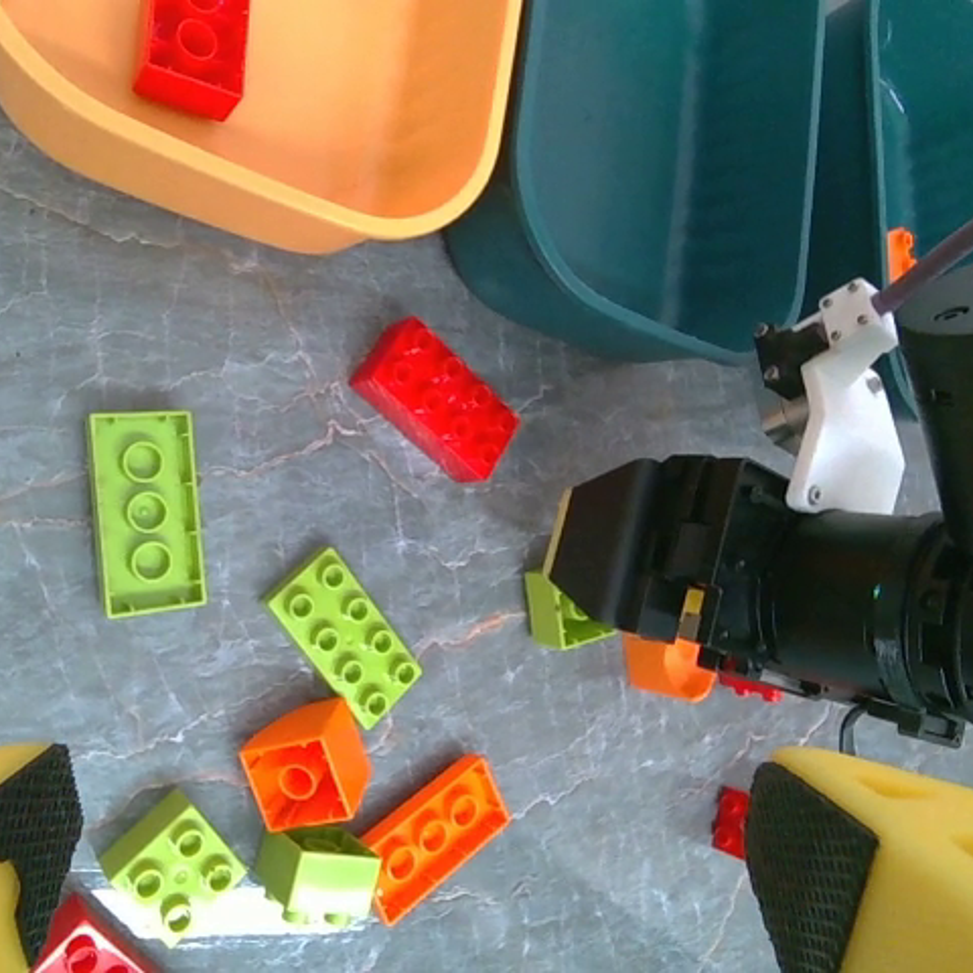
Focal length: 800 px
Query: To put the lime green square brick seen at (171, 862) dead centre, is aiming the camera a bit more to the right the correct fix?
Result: no
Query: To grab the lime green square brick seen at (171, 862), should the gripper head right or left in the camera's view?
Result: left
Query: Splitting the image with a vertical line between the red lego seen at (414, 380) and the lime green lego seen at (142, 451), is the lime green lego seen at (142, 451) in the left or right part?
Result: left
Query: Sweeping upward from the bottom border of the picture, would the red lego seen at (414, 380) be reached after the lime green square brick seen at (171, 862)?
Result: yes
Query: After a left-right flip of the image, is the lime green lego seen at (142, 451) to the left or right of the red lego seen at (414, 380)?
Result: right
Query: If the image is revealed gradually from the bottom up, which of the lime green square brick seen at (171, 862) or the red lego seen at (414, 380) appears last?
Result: the red lego
